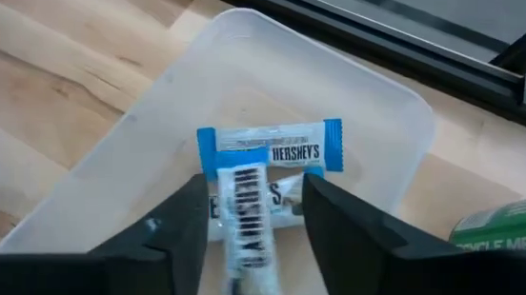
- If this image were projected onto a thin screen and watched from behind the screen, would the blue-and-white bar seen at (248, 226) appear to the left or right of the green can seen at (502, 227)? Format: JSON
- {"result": "right"}
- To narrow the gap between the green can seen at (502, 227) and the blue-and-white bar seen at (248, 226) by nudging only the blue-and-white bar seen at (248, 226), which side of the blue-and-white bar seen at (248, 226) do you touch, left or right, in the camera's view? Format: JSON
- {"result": "left"}
